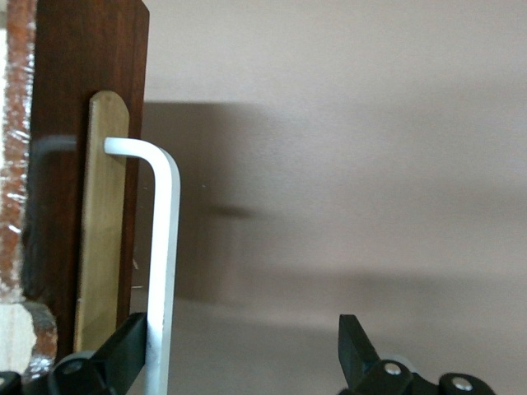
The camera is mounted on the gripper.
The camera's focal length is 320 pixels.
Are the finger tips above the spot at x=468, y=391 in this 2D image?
yes
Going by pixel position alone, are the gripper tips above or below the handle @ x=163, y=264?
below
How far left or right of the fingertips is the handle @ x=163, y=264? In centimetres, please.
left 3.4 centimetres
